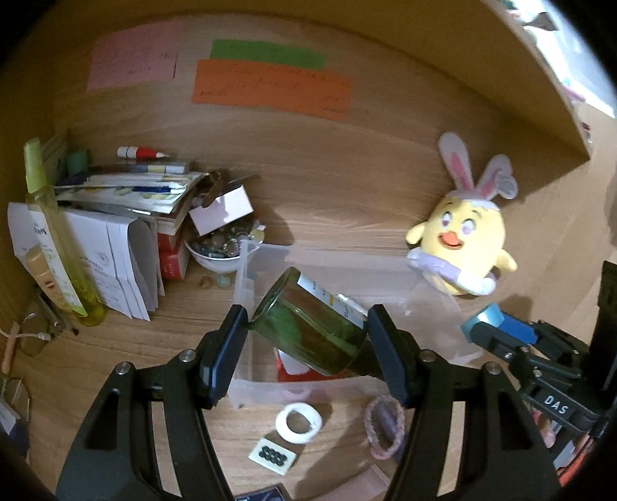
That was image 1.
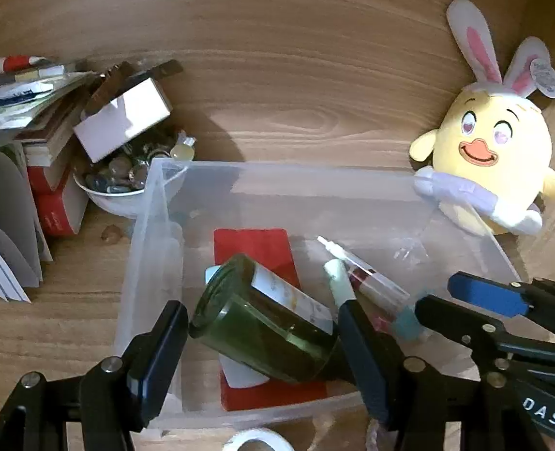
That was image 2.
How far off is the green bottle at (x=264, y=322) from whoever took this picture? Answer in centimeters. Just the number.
10.8

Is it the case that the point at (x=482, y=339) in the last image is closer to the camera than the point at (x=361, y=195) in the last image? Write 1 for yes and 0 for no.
1

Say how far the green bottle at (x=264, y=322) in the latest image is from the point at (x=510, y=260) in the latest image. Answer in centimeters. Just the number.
36.4

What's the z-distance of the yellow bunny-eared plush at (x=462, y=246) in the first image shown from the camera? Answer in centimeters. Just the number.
31.2

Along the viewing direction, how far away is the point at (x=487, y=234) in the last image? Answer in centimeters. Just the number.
20.1

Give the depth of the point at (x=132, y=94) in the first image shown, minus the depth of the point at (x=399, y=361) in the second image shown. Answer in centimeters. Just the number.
11.9

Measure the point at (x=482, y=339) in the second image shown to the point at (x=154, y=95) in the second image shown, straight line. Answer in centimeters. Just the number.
25.1

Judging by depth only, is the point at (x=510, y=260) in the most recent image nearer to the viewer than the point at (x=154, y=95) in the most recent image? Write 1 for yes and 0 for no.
0

